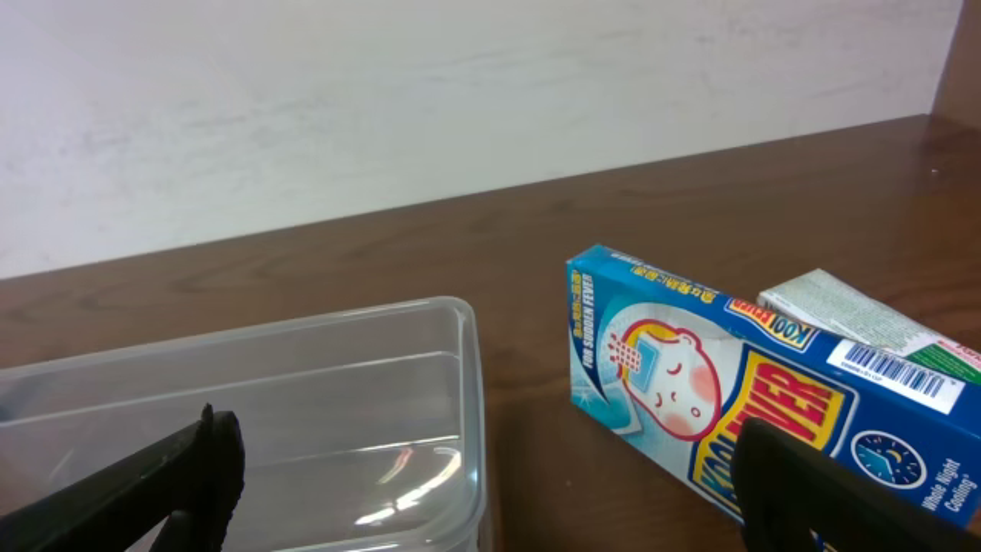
What distance along the pointing axis separates the jaws from the barcode located at 886,365? (in cm) ~6.8 cm
How far must the arm move sideways so the gripper is aligned with the barcode located at 886,365? (in cm) Right 13.6 cm
